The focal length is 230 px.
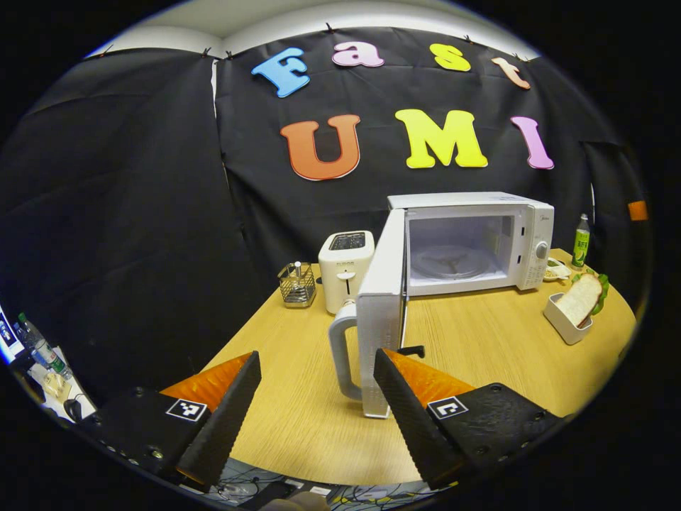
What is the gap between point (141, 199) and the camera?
1.554ft

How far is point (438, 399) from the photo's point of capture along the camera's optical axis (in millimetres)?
78

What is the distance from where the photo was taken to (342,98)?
679 millimetres

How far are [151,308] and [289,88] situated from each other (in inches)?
41.64

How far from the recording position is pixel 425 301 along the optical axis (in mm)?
484

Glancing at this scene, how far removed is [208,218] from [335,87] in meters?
0.761

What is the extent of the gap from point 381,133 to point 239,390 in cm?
88.8

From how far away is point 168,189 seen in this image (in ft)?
1.811

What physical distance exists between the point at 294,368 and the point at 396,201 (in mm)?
447

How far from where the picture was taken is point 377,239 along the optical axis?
32.13 inches

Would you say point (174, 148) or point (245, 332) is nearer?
point (245, 332)

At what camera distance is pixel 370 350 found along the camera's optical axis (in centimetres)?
15.7

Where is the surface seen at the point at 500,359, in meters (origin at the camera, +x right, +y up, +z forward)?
(0.273, -0.192, 0.270)

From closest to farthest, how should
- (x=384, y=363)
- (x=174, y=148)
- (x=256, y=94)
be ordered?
(x=384, y=363), (x=174, y=148), (x=256, y=94)

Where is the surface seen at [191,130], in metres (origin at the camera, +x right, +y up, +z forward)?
(-0.532, 0.527, 0.574)

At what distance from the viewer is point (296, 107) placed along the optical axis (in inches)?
27.43

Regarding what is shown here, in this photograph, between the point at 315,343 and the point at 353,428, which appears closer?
the point at 353,428

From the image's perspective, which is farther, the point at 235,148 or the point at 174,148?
the point at 235,148

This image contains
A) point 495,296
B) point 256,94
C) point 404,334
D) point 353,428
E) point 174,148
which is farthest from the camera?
point 256,94

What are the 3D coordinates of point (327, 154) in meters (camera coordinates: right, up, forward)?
(-0.042, 0.420, 0.753)

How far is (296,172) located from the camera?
0.773 meters

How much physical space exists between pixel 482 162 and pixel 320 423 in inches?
39.42

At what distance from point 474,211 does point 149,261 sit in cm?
87.9
